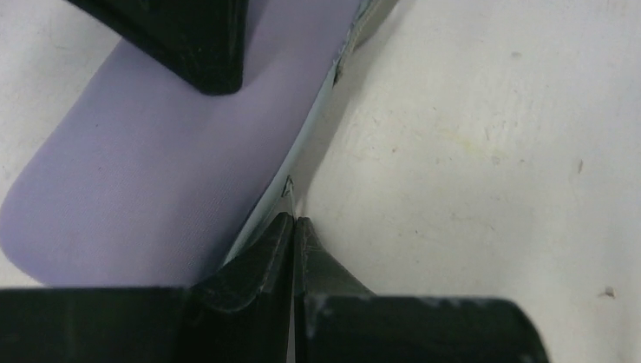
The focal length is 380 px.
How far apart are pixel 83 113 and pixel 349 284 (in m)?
0.099

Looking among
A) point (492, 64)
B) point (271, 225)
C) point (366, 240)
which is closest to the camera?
point (271, 225)

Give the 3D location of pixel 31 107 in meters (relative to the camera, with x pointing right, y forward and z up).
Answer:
(-0.141, 0.177, 0.036)

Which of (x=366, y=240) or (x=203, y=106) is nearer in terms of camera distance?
(x=203, y=106)

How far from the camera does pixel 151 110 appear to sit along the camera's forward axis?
11.4 cm

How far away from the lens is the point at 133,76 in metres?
0.119

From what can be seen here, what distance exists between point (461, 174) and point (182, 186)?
0.111m

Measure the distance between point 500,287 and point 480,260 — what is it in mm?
12

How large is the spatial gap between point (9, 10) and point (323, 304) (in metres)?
0.257

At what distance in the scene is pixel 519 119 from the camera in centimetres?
16.6

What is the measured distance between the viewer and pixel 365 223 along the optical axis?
0.154 m

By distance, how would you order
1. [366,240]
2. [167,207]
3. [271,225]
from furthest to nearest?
[366,240] → [271,225] → [167,207]

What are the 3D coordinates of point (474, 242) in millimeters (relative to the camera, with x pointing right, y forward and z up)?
(61, 150, -24)

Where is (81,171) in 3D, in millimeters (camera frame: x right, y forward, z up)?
(-70, 107, 3)

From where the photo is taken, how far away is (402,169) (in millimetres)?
160

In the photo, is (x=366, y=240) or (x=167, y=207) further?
(x=366, y=240)

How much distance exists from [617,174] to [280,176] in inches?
5.46

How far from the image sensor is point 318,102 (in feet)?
0.418

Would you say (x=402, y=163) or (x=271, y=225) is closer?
(x=271, y=225)

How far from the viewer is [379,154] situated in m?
0.163

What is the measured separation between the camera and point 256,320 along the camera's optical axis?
62mm

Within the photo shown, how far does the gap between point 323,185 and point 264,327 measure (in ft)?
0.302

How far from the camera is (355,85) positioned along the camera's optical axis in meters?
0.174
